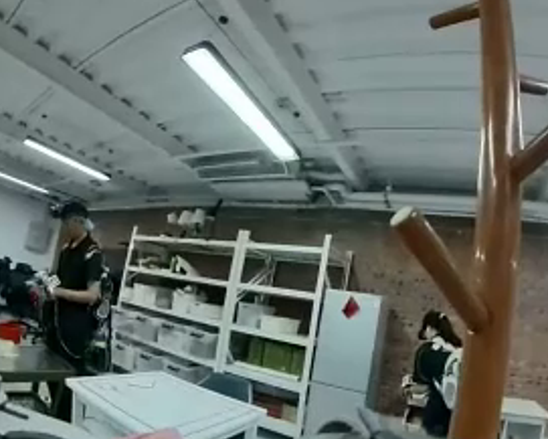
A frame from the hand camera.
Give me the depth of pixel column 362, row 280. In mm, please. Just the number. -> 2920
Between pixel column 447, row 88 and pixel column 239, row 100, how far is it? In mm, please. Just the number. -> 1301
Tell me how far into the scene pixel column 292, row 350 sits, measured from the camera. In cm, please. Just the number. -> 267
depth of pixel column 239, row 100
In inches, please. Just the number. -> 76
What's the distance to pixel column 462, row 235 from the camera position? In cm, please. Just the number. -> 254
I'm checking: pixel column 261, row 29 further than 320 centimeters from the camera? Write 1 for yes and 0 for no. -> 0
